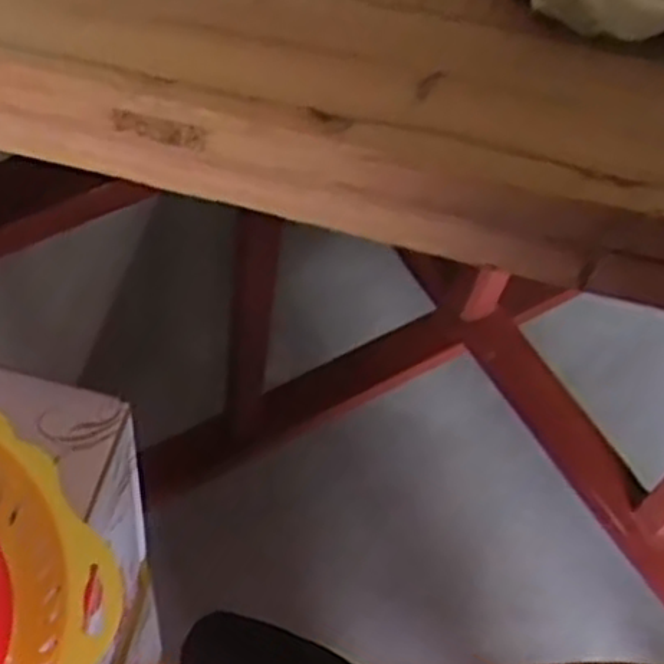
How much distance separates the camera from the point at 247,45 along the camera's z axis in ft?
1.181

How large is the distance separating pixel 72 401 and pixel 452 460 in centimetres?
64.1

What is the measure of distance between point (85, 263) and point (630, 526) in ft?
2.946

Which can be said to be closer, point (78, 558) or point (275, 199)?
point (275, 199)

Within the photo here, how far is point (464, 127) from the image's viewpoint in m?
0.349

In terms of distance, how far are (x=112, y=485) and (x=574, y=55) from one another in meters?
0.365

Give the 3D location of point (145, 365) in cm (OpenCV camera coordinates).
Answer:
(-32.6, 6.1, 162.4)

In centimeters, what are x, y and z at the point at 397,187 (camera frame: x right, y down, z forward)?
(2.3, -5.2, 35.7)

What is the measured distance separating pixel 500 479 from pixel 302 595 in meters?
0.272

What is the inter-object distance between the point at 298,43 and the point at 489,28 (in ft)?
0.251

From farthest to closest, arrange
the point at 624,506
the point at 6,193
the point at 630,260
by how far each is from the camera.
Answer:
the point at 624,506
the point at 6,193
the point at 630,260

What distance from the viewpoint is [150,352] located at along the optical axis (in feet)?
5.234

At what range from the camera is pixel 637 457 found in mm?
1222

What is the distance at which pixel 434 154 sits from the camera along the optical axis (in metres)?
0.347

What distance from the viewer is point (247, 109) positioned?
1.121 feet

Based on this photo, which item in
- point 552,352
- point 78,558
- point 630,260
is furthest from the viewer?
point 552,352

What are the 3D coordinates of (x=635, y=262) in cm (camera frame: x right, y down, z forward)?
(11.1, -2.4, 36.7)

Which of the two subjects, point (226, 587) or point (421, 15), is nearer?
point (421, 15)

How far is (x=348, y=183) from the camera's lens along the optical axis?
0.361m

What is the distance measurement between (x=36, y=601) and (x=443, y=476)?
0.709m

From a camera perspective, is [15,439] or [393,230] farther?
[15,439]

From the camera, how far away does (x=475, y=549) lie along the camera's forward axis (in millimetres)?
1109

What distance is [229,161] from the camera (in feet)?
1.188
